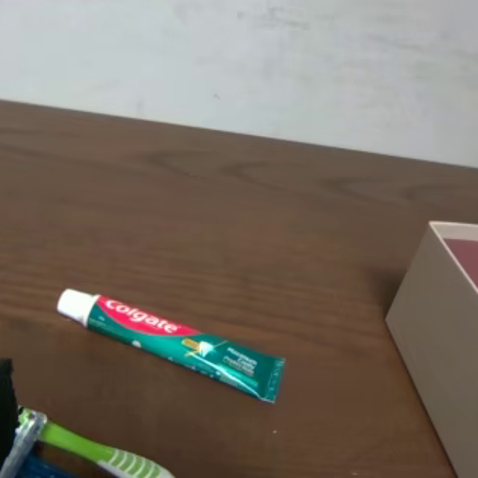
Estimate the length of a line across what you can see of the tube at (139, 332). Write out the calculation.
True size ≈ 14.6 cm
Opposite edges: (57, 304), (279, 381)
Size in the image = √((279 - 57)² + (381 - 304)²) = 235 px
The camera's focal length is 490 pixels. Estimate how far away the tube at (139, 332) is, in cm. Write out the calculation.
Depth = focal length · true size / size in the image = 490 · 14.6 / 235 = 30.4 cm
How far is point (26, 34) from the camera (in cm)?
53.6
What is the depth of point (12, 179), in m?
0.443
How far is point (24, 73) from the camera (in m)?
0.561
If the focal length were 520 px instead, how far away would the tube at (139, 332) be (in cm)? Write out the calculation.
Depth = focal length · true size / size in the image = 520 · 14.6 / 235 = 32.3 cm
